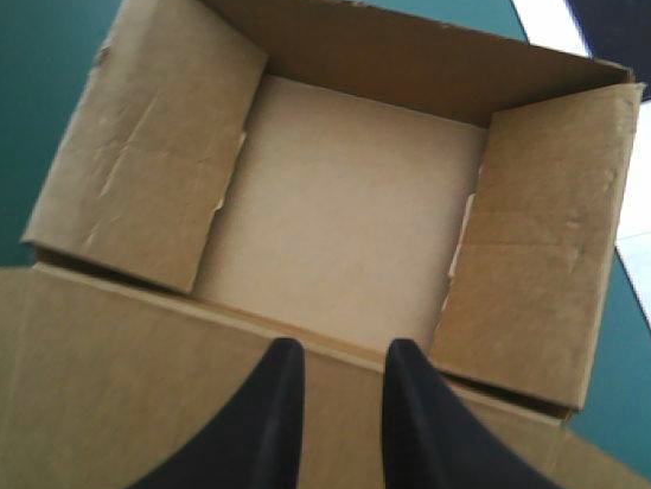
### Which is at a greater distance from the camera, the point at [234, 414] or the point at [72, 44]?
point at [72, 44]

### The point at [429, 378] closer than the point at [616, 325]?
Yep.

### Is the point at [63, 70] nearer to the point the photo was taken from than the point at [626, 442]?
Nope.

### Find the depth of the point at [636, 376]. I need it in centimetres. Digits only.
37

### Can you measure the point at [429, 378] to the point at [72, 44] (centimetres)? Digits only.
44

